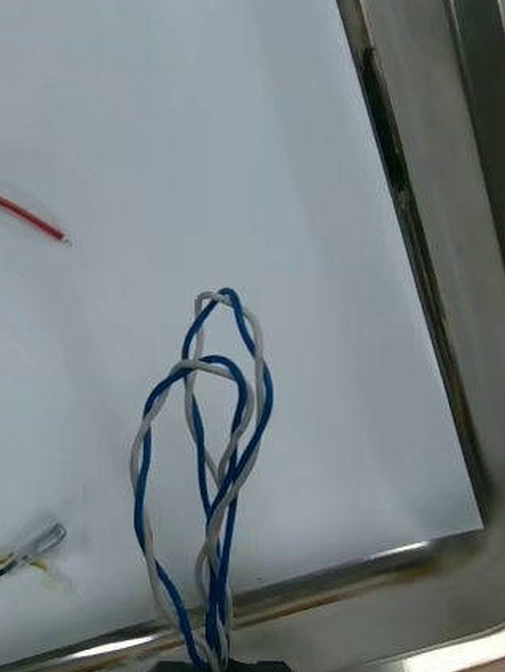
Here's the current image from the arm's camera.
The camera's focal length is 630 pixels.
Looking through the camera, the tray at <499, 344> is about 15.8 cm away.
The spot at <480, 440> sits 18.1 cm from the camera.
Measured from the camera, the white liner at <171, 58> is 16.2 cm away.
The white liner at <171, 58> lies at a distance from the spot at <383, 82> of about 5.4 cm.
